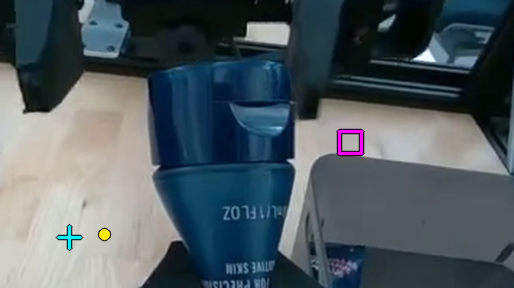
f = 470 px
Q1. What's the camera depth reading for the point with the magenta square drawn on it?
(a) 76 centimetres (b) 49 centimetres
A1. b

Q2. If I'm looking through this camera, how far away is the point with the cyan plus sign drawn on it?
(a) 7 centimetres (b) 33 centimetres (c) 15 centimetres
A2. b

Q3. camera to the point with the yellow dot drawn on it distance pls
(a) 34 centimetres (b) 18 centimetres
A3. a

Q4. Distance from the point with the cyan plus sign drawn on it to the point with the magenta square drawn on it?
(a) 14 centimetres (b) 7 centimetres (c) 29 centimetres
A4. c

